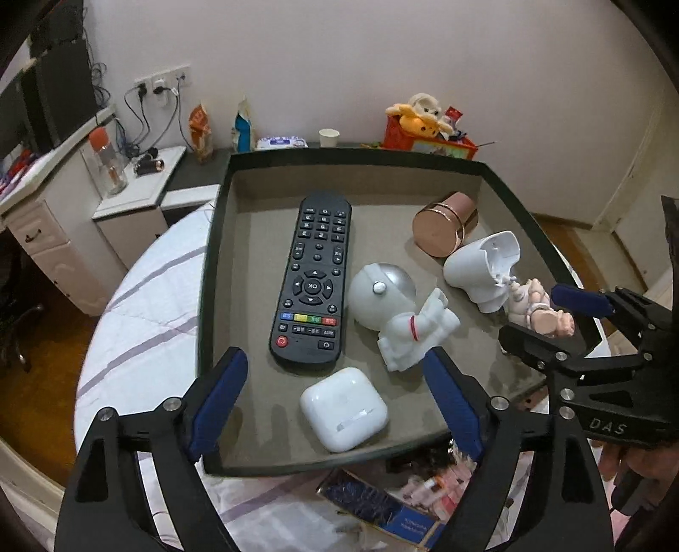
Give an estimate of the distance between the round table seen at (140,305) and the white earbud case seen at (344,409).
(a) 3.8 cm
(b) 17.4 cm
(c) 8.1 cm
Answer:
b
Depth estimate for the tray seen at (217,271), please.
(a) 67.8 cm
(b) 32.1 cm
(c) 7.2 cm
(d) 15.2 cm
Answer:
d
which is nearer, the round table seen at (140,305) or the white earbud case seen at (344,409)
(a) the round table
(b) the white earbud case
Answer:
b
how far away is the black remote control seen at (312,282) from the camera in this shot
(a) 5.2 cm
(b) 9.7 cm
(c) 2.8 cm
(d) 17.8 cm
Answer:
d
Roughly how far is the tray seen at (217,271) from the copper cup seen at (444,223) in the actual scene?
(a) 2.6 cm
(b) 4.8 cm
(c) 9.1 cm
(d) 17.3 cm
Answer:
d
